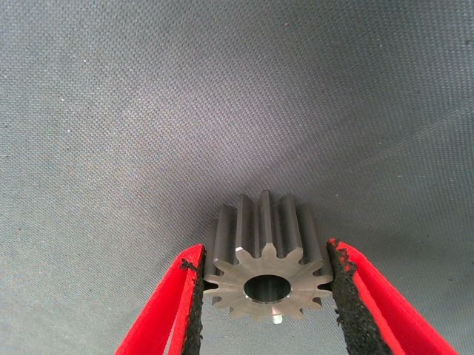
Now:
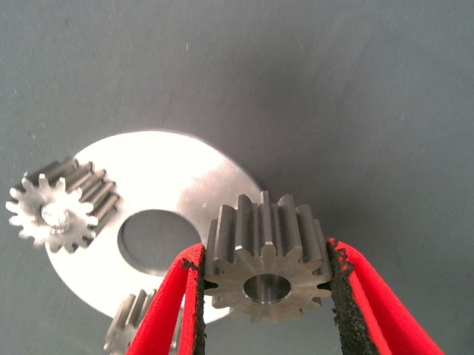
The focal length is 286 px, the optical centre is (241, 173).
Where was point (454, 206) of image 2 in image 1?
out of view
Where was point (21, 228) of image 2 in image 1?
out of view
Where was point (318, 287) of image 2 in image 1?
on the gripper
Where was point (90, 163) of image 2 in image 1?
out of view
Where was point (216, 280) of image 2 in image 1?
on the gripper
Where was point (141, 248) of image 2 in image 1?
out of view
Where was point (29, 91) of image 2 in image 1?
out of view
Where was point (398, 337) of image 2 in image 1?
on the gripper
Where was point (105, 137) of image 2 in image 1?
out of view
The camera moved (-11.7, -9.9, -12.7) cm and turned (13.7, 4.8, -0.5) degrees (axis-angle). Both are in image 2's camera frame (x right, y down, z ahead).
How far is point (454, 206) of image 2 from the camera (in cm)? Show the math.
Same point in image 1: out of view, so can't triangulate
Depth ≈ 18.1 cm
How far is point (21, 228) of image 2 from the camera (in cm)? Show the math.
Same point in image 1: out of view, so can't triangulate
Depth ≈ 17.0 cm
